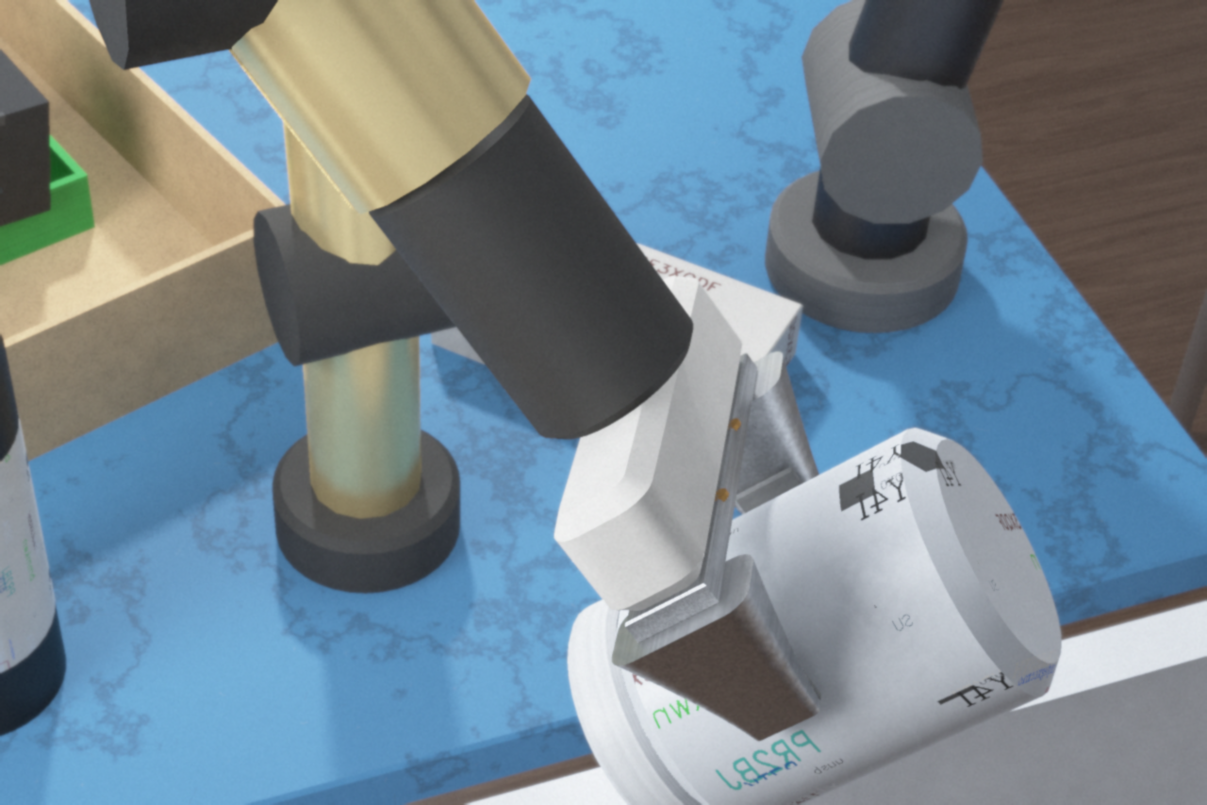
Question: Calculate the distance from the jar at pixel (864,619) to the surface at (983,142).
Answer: 2.144m.

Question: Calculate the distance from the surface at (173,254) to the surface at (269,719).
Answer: 0.311m.

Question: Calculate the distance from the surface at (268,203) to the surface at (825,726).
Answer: 0.626m.

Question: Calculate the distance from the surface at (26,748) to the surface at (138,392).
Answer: 0.207m.

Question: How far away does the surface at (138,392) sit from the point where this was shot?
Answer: 1.064m.

